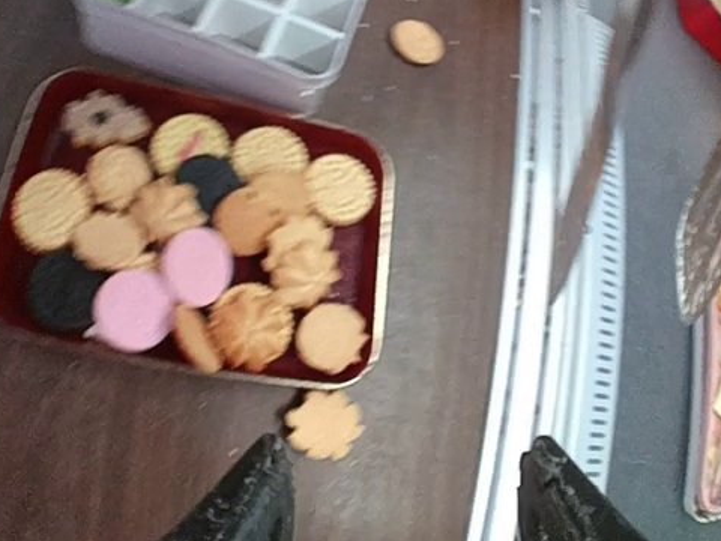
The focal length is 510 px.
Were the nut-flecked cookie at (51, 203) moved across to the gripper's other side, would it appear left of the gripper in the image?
no
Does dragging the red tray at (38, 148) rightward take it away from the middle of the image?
no
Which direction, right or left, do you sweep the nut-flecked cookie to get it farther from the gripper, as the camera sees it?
left
